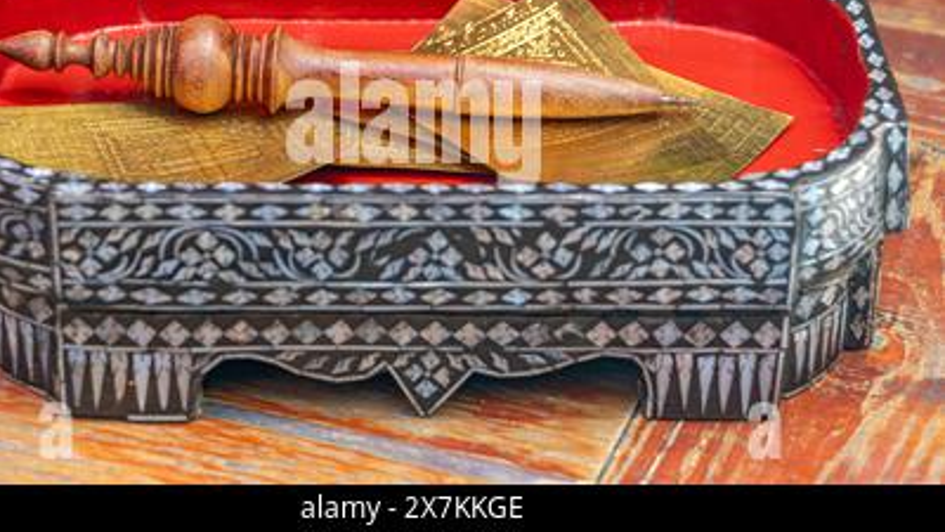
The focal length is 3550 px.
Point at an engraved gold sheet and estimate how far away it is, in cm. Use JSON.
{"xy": [603, 140], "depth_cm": 134.2}
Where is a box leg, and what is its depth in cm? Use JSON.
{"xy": [712, 384], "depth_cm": 129.1}
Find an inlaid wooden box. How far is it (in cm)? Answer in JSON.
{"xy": [426, 232], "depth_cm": 125.5}
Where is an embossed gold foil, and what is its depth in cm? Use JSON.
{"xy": [180, 143], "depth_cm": 133.8}
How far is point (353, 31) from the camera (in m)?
1.429
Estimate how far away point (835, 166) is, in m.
1.266
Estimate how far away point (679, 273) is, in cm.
126.2
